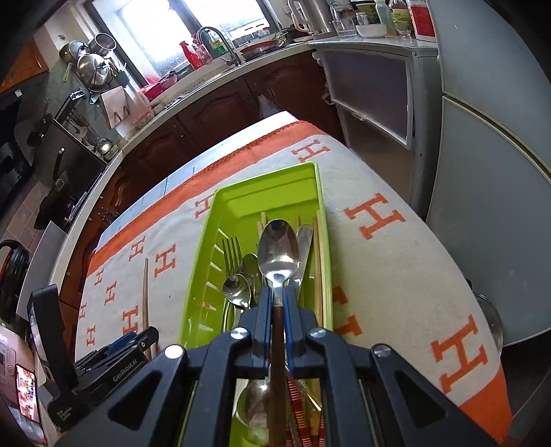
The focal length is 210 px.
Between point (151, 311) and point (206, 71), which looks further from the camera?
point (206, 71)

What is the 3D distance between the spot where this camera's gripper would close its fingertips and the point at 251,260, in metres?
0.063

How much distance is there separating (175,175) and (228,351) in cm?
48.7

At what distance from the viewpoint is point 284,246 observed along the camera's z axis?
0.472 feet

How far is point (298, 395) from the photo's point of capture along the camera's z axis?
0.117m

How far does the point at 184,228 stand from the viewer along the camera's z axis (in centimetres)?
30.0

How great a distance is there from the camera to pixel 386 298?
144 mm

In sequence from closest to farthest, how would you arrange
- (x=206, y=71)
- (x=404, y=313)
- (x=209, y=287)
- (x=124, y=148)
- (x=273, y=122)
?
(x=404, y=313) < (x=209, y=287) < (x=273, y=122) < (x=124, y=148) < (x=206, y=71)

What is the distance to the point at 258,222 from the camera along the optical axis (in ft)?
0.768

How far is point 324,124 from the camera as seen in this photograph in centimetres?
100.0

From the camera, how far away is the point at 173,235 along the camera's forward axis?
303mm

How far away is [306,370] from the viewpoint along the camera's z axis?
0.065 metres

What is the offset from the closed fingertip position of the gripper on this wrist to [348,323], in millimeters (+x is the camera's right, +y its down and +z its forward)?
(55, 30, 17)

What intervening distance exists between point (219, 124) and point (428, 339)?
42.10 inches

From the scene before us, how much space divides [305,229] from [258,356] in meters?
0.149

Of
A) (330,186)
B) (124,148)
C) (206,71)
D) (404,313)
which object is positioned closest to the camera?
(404,313)

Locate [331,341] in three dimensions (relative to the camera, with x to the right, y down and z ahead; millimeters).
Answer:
(22, 41, 73)

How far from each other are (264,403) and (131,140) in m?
1.225

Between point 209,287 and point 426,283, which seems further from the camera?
point 209,287

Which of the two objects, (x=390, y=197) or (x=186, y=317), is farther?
(x=390, y=197)

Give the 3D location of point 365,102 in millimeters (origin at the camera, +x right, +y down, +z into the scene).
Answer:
(330, -500, 613)

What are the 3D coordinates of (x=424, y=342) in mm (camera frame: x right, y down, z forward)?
(108, 78, 112)

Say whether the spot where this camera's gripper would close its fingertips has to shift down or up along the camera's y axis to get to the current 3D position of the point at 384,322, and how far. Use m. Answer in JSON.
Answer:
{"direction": "down", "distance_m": 0.028}

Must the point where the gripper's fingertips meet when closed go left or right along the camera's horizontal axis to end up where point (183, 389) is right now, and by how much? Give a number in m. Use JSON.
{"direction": "left", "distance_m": 0.034}

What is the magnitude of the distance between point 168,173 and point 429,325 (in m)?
1.193

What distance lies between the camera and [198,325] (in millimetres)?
159

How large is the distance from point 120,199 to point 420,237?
102.9 cm
